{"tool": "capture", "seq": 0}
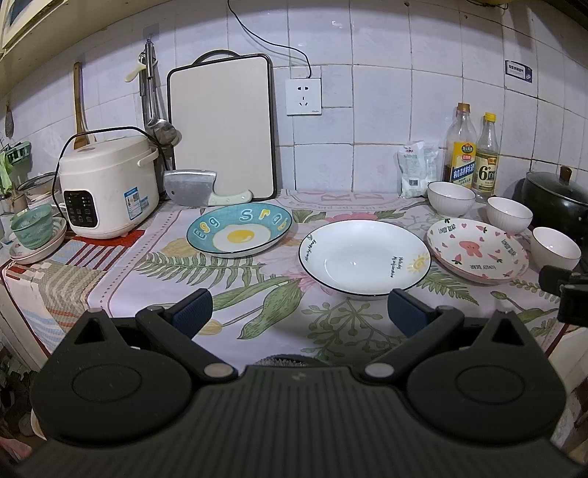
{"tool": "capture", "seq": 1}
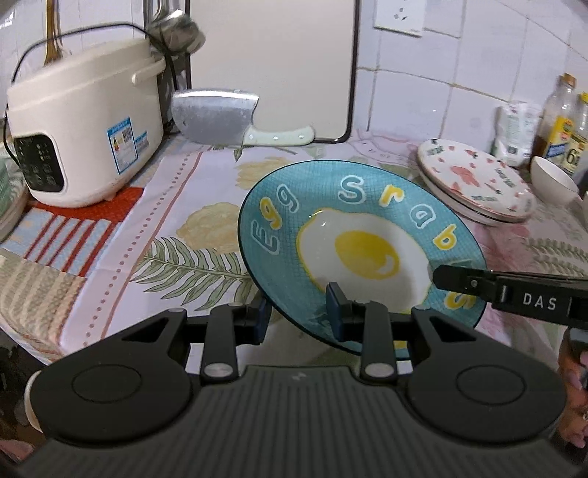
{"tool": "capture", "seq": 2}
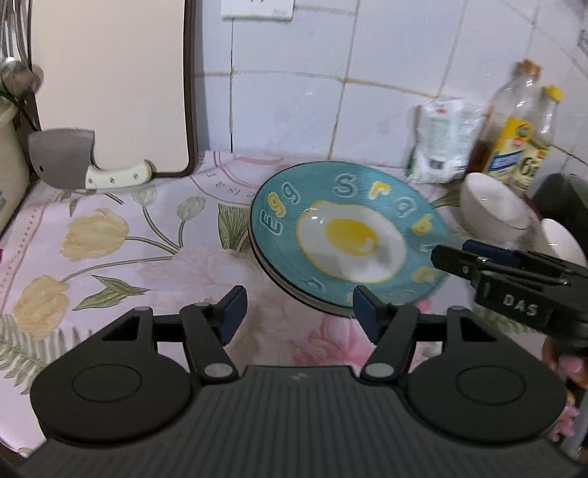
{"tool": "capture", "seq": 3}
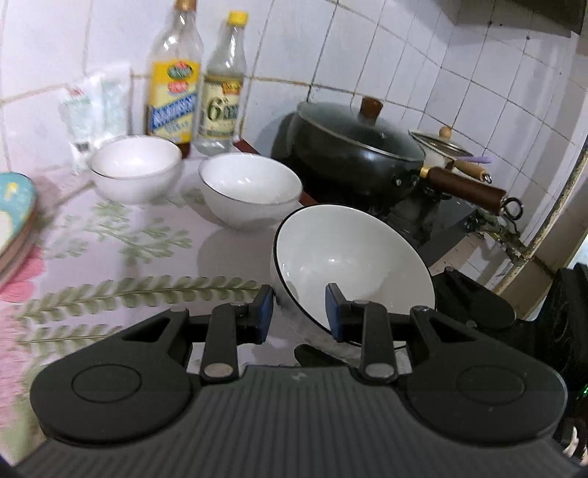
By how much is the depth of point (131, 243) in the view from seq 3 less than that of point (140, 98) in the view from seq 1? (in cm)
5.9 centimeters
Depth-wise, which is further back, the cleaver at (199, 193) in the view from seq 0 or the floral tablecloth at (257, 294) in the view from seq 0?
The cleaver
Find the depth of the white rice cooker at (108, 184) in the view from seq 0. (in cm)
~47.2 centimeters
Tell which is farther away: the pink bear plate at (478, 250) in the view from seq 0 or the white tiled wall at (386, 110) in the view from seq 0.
The white tiled wall
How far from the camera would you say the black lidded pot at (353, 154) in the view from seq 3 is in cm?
~38.1 centimeters
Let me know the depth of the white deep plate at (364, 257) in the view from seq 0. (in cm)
~43.6 centimeters
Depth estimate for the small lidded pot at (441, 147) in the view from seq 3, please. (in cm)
~66.3 centimeters
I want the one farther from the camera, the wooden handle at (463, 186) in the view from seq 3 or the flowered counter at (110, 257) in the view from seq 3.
The wooden handle
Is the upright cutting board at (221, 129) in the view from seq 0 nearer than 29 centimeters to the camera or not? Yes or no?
No
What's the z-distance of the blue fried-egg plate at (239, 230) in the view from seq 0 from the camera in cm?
~54.0 centimeters
